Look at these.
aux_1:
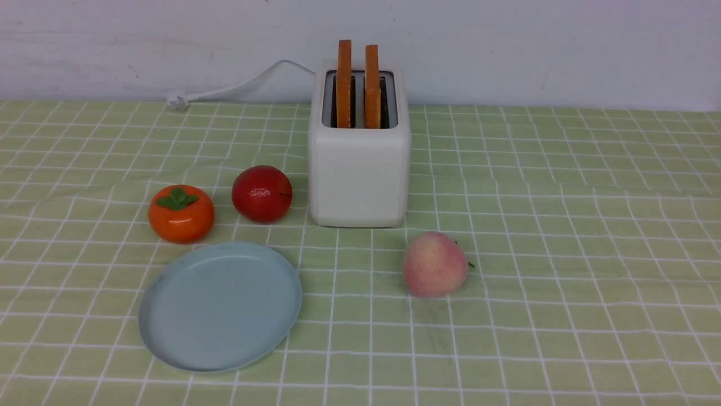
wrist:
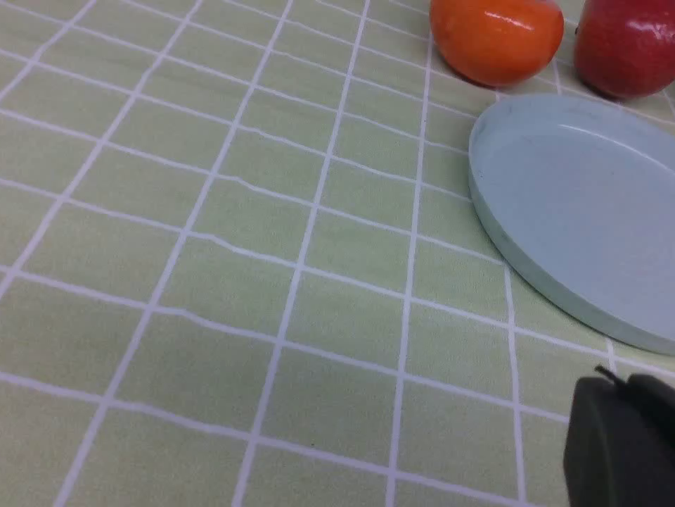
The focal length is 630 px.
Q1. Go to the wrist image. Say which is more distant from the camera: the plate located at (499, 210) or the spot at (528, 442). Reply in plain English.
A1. Of the plate located at (499, 210) and the spot at (528, 442), the more distant from the viewpoint is the plate located at (499, 210).

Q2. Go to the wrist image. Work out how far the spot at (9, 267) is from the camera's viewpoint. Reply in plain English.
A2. Relative to the camera, the spot at (9, 267) sits at a depth of 23.0 centimetres.

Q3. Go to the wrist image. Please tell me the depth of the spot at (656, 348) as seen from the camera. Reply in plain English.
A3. The z-distance from the camera to the spot at (656, 348) is 28.0 centimetres.

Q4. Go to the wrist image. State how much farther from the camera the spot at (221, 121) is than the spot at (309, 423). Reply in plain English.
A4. Seen from the camera, the spot at (221, 121) lies further off than the spot at (309, 423) by about 9.7 centimetres.

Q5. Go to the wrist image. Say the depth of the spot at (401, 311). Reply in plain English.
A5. The distance from the camera to the spot at (401, 311) is 26.3 centimetres.

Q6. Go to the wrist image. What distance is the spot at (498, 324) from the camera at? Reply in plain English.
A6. The distance from the camera to the spot at (498, 324) is 27.3 centimetres.

